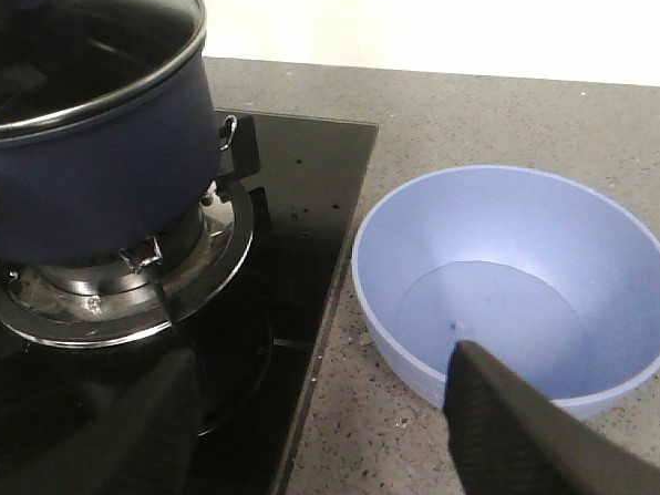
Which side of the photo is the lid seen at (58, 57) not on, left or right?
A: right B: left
A: right
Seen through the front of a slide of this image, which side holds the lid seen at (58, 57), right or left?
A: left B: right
A: left
